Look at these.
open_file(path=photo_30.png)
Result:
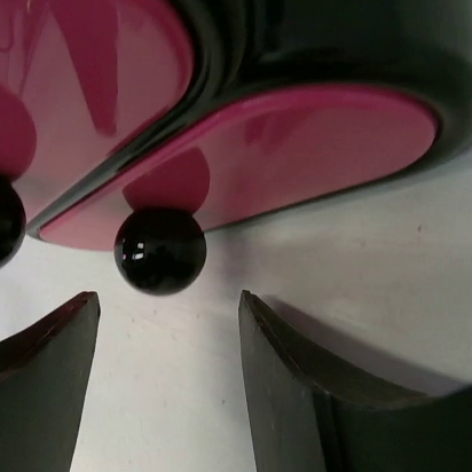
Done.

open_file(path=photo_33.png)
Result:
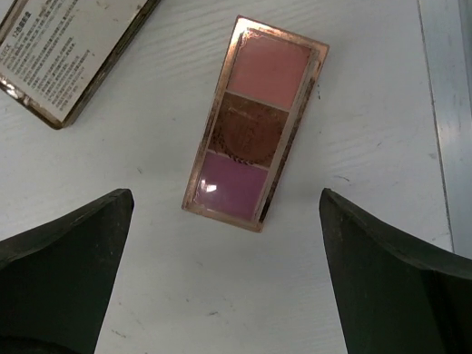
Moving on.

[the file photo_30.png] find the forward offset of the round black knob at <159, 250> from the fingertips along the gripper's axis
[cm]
Around 0.7 centimeters to go.
